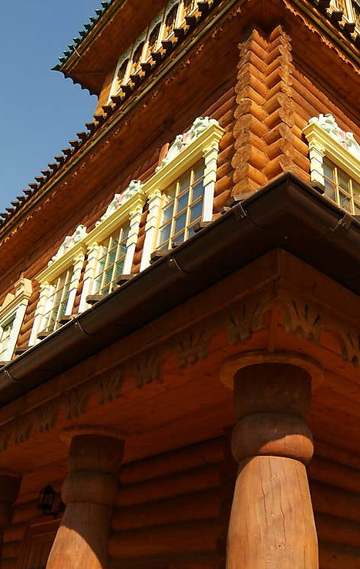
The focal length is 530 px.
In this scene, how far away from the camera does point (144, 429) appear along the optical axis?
526 centimetres

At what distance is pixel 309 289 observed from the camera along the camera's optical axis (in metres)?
3.52

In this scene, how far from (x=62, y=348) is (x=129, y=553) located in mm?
2833

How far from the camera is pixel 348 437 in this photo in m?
5.27

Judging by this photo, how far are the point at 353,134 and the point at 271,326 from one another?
5.54m

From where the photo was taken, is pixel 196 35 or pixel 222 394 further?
pixel 196 35

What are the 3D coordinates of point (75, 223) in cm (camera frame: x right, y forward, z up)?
(-215, 1128, 127)

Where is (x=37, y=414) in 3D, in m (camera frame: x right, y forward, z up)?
(-1.48, 5.72, -1.36)

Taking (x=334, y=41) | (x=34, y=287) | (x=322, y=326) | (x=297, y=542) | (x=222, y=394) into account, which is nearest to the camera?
(x=297, y=542)

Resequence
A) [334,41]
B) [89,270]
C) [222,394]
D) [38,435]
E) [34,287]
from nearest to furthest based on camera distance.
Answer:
[222,394], [38,435], [334,41], [89,270], [34,287]

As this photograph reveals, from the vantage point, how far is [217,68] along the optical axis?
775cm

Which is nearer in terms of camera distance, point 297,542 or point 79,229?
point 297,542

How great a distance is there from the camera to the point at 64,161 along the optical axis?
1146 cm

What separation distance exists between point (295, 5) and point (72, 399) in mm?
5804

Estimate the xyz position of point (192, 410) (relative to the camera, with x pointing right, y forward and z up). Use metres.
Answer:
(0.12, 4.90, -1.16)

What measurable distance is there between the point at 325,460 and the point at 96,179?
734 cm

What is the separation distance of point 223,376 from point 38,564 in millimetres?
6211

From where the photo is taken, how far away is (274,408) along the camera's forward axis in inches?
134

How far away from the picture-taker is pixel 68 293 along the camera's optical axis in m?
9.80

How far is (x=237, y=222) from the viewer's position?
3.27 m

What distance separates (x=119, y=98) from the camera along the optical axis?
9757 mm

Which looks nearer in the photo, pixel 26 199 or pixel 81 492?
pixel 81 492

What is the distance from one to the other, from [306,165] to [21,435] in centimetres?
442
